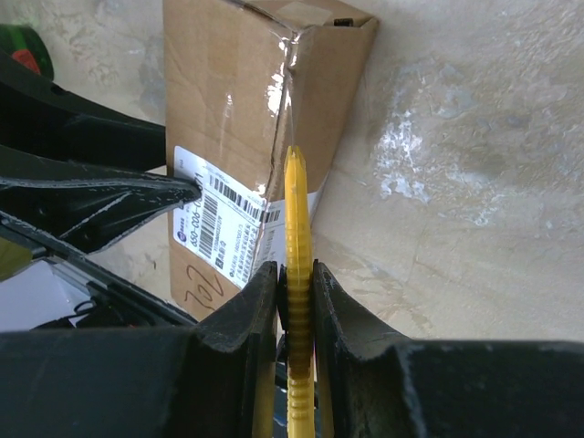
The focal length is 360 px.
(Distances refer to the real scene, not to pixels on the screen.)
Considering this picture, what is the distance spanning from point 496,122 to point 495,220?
0.051 meters

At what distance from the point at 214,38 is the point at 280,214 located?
0.288ft

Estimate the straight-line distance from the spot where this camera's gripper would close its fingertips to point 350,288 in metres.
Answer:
0.132

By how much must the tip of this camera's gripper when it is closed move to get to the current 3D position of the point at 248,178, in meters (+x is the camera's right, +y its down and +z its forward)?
(-0.023, -0.041, 0.027)

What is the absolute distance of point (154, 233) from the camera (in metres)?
0.420

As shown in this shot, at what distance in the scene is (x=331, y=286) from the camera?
0.111 m

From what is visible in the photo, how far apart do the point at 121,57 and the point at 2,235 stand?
0.622ft

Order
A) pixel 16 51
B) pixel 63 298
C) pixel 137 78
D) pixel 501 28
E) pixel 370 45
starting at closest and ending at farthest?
1. pixel 501 28
2. pixel 370 45
3. pixel 137 78
4. pixel 16 51
5. pixel 63 298

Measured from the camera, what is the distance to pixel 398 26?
0.171 meters

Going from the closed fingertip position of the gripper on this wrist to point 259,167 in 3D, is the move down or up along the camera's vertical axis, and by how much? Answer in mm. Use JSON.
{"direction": "up", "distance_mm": 45}

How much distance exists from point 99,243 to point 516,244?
0.237m

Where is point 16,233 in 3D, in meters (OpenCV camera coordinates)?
(-0.152, 0.005, 0.191)

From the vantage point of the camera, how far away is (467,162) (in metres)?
0.181

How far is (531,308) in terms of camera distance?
195 mm

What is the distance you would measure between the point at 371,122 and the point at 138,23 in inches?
8.15

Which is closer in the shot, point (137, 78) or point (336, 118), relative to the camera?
point (336, 118)

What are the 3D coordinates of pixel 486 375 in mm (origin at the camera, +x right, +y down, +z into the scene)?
(17, 13, 31)

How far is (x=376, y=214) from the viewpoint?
0.746 ft

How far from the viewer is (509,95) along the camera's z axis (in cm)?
15.8

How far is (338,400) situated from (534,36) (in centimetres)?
16.1

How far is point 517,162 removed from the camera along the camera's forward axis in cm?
16.7

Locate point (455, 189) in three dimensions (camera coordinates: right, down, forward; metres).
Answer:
(0.083, -0.019, 0.191)

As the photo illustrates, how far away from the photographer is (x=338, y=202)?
9.47 inches

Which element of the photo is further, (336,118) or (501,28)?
(336,118)

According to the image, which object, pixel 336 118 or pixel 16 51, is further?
pixel 16 51

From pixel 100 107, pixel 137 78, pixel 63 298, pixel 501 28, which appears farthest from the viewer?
pixel 63 298

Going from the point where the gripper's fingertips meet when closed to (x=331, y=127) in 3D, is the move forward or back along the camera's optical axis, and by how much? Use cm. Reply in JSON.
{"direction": "forward", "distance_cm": 4.1}
